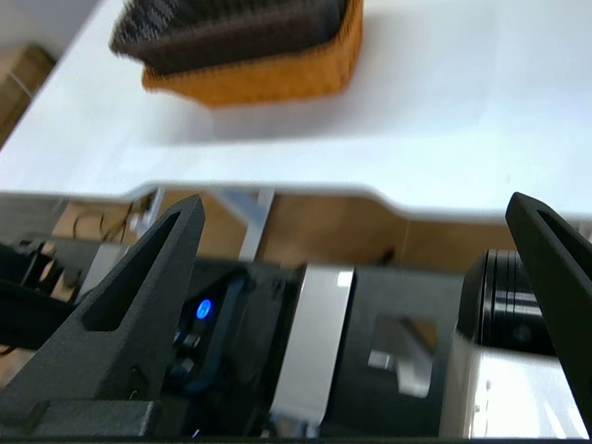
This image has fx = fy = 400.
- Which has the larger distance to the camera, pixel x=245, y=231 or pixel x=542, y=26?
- Checking pixel x=245, y=231 against pixel x=542, y=26, the farther from the camera turns out to be pixel x=245, y=231.
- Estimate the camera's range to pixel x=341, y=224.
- Seen from the camera, pixel x=341, y=224 lies at a depth of 1263 millimetres.
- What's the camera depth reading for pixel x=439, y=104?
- From where the picture was taken, pixel x=439, y=104 is about 447 millimetres away.
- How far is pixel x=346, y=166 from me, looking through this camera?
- Pixel x=346, y=166 is at a depth of 459 millimetres.
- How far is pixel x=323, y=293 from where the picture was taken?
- The camera is separated from pixel x=323, y=293 by 372 millimetres.
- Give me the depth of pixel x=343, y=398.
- The depth of pixel x=343, y=398 is 324 millimetres.
